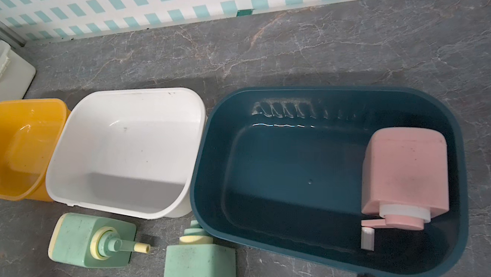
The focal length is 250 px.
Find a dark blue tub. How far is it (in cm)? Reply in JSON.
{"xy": [276, 188], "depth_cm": 31.6}
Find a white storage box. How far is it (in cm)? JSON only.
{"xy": [122, 163], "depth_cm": 41.7}
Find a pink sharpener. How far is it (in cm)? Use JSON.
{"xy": [406, 191], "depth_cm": 19.8}
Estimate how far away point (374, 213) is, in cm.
25.0
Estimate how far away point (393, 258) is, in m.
0.249
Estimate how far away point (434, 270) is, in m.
0.187
